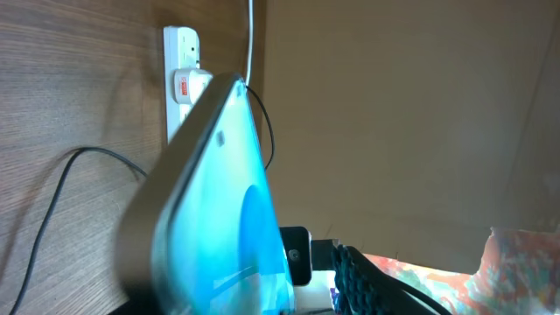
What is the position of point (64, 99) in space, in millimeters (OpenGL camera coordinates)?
(-207, 57, -269)

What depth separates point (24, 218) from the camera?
0.249m

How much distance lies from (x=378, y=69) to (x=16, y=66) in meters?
0.677

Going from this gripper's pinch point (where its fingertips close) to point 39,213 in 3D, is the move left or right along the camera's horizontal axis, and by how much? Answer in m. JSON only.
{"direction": "left", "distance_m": 0.224}

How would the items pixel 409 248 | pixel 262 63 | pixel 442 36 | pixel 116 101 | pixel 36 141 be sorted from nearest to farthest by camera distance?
pixel 36 141 < pixel 116 101 < pixel 442 36 < pixel 262 63 < pixel 409 248

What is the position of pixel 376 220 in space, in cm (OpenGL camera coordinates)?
(27.7, -18.0, -81.6)

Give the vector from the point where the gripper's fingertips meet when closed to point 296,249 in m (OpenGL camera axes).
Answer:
(0.013, -0.034, -0.115)

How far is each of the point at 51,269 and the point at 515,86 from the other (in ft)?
2.921

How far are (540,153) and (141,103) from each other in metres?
0.854

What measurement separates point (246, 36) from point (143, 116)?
1.192ft

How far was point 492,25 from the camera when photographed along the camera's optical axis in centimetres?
62.1

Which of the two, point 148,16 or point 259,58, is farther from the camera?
point 259,58

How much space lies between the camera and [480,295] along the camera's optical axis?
91.06 inches

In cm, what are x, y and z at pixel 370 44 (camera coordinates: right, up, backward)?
(22.1, 28.0, -69.2)

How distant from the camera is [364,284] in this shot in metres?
0.073

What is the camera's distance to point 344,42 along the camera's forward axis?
707 millimetres

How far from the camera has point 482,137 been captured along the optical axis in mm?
689

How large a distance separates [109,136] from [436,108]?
2.286ft

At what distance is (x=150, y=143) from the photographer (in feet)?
1.285

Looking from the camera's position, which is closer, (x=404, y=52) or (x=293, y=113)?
(x=404, y=52)

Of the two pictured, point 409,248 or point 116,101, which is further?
point 409,248

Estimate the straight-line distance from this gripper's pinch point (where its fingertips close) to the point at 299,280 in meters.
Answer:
0.120

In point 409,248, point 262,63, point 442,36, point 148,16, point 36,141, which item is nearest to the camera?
point 36,141

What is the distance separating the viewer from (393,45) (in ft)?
2.234

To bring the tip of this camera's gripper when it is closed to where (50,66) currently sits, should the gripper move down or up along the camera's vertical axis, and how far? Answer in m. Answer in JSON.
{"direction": "up", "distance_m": 0.116}

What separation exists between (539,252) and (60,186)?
292.3cm

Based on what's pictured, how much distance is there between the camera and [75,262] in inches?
11.99
